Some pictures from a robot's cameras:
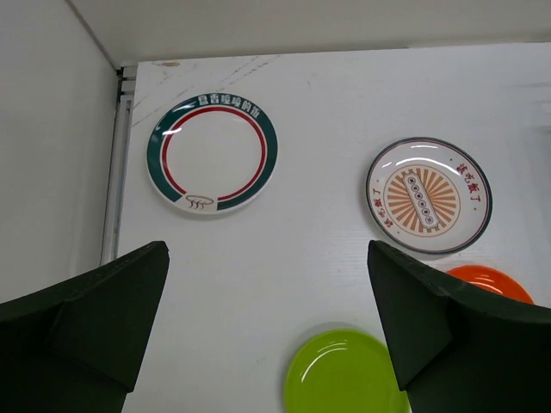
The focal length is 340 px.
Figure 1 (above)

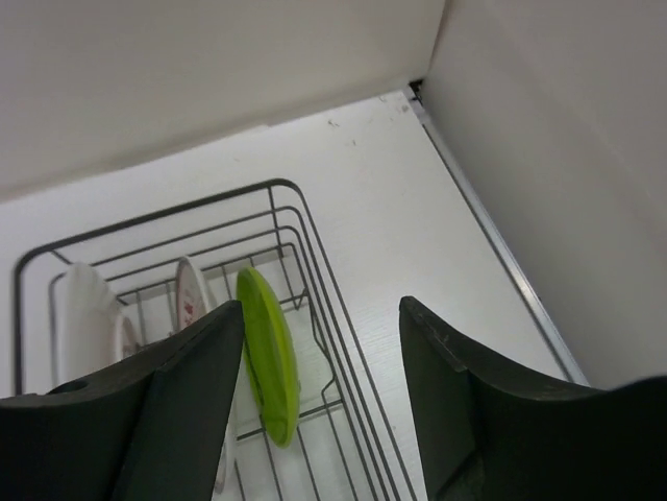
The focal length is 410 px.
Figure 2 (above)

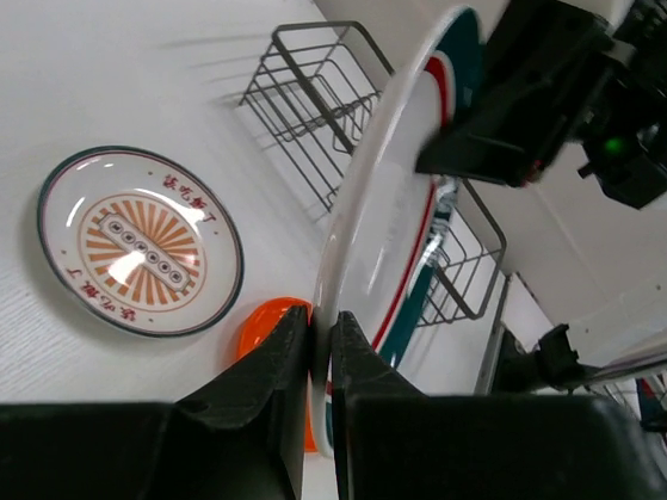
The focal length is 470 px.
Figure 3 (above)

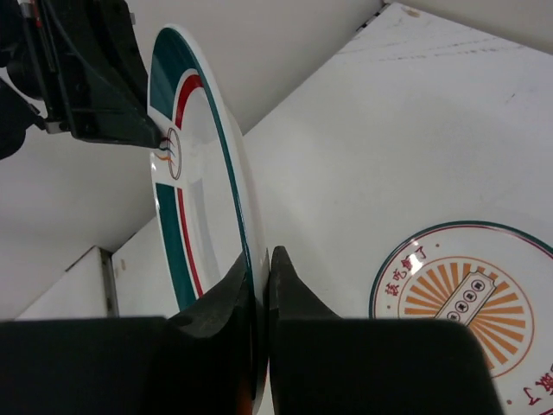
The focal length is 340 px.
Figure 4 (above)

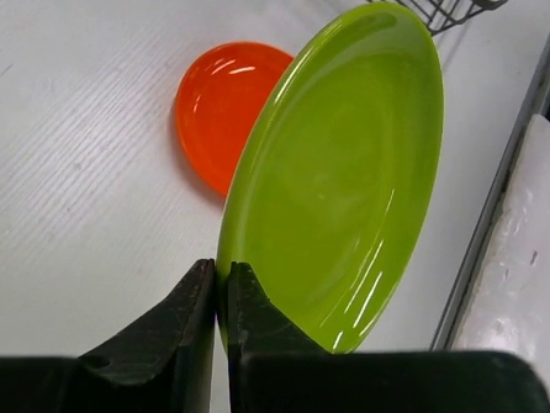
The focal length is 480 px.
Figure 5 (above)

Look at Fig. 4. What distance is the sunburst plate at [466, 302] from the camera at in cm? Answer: 31.8 centimetres
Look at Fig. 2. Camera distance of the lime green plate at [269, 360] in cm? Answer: 30.7 centimetres
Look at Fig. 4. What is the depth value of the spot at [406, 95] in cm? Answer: 46.8 centimetres
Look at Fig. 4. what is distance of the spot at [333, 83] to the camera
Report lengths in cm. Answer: 56.0 centimetres
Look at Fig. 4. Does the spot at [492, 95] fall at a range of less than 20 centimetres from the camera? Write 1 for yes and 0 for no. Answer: 0
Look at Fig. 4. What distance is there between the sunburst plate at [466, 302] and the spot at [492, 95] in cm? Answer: 25.1 centimetres
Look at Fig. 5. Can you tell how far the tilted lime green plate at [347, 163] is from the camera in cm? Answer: 20.0 centimetres
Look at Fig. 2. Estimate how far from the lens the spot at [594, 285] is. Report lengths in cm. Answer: 39.4 centimetres
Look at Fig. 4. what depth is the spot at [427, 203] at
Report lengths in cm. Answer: 38.3 centimetres
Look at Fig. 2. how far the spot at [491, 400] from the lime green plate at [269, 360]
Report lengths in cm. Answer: 26.4 centimetres
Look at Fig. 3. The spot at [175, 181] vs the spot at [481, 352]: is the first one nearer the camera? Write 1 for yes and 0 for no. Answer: 1
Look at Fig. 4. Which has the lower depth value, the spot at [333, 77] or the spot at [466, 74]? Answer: The spot at [466, 74]
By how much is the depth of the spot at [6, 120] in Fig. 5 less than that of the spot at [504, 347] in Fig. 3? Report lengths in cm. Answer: 45.9 centimetres
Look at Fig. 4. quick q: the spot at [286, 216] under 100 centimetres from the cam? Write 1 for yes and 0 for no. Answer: 1
